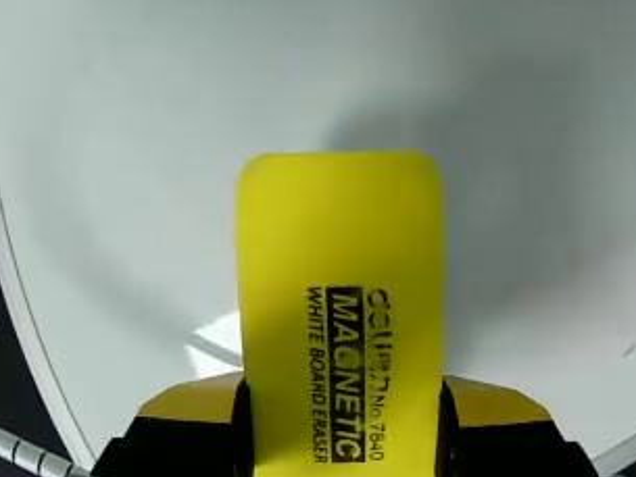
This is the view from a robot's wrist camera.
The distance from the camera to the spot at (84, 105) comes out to 18 cm.
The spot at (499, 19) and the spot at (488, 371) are 15 cm apart.
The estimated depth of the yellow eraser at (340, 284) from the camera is 10 cm.
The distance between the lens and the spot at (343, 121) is 17 cm.
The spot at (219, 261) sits 18 cm from the camera.
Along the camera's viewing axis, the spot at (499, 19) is 16 cm out.
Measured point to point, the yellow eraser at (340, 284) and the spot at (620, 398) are 16 cm apart.
